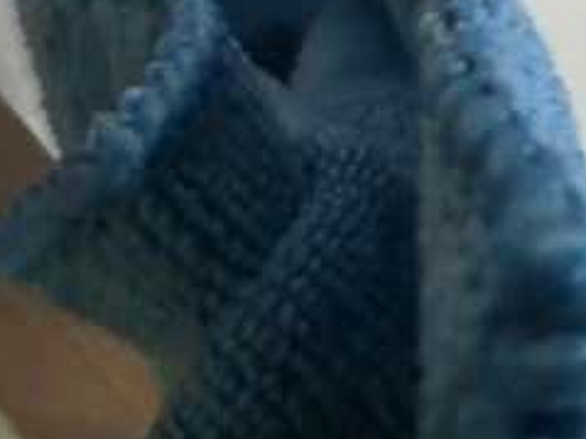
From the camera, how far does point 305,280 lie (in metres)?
0.083

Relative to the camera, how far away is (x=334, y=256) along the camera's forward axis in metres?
0.083

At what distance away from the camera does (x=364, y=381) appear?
0.265 feet

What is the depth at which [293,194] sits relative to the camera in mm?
89

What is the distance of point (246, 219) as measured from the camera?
8.9 cm

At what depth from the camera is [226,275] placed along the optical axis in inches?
3.53

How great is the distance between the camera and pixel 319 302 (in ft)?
0.270

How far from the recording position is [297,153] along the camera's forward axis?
0.294 ft
